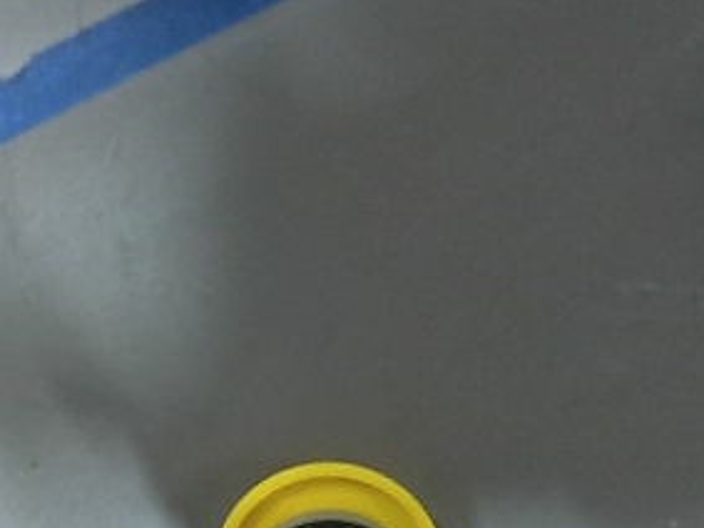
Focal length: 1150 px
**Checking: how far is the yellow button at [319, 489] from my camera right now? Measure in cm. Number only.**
19

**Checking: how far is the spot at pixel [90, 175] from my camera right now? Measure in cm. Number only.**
19

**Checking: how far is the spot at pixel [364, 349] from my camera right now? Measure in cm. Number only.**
20

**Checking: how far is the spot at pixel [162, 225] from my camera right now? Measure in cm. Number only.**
19

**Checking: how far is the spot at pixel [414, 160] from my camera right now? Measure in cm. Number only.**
19

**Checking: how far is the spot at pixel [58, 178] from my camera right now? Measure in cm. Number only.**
19

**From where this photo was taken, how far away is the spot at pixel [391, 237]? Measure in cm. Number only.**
20

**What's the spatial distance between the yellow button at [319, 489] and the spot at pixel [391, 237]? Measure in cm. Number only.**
4

